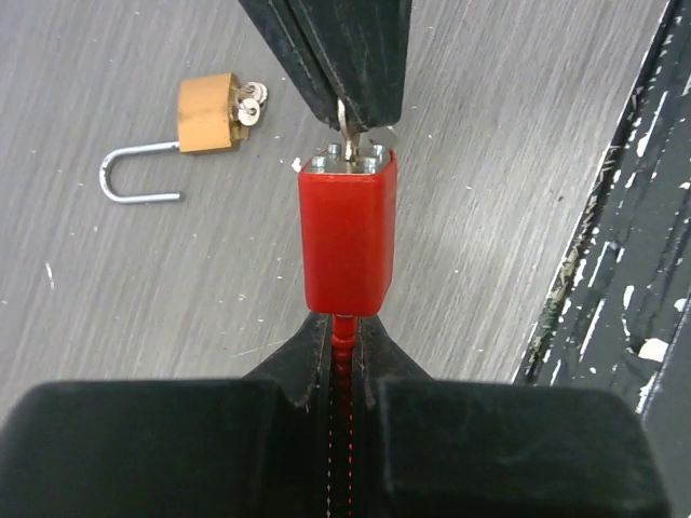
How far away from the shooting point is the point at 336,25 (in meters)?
0.071

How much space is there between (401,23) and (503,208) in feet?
0.691

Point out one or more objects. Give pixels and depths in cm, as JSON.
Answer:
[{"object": "red lock", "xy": [346, 231], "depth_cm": 8.4}, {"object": "key", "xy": [346, 134], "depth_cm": 8.9}]

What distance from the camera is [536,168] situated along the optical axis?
0.879ft

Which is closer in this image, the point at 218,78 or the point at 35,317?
the point at 218,78

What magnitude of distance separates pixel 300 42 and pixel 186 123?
273 mm

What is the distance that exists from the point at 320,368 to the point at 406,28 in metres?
0.072

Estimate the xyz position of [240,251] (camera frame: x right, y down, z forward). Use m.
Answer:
(-0.079, -0.007, 0.318)

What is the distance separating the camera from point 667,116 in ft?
0.822

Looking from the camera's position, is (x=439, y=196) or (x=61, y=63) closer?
(x=439, y=196)

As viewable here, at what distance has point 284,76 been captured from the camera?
316 millimetres

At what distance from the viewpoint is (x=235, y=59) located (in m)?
0.327

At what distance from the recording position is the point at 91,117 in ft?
1.182

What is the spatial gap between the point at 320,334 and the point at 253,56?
0.939ft

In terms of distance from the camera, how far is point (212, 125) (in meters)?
0.311

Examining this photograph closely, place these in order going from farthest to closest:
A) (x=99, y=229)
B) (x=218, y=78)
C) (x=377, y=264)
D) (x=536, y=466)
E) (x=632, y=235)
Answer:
(x=99, y=229) → (x=218, y=78) → (x=632, y=235) → (x=377, y=264) → (x=536, y=466)

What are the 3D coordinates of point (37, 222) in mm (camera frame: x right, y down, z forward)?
(-272, -34, 370)

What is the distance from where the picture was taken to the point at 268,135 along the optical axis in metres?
0.317
